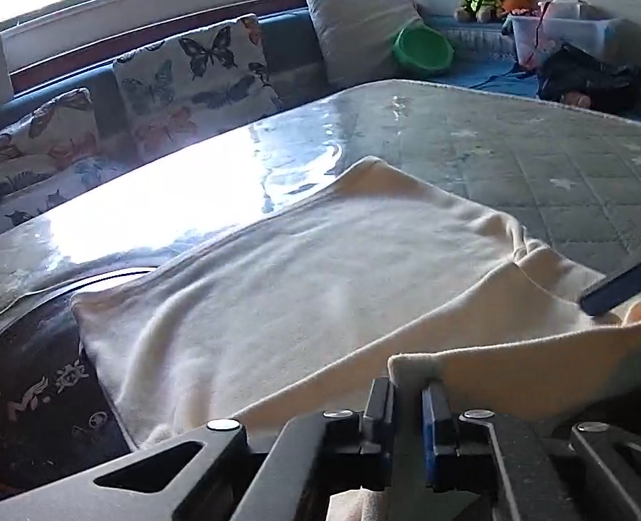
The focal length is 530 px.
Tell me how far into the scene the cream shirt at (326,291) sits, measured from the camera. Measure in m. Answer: 0.327 metres
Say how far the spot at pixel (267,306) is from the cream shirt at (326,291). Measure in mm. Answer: 38 millimetres
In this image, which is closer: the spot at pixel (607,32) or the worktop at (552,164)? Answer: The worktop at (552,164)
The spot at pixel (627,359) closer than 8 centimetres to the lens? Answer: No
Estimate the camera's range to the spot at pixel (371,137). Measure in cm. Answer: 58.8 centimetres
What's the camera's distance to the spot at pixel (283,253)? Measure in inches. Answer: 14.9 inches
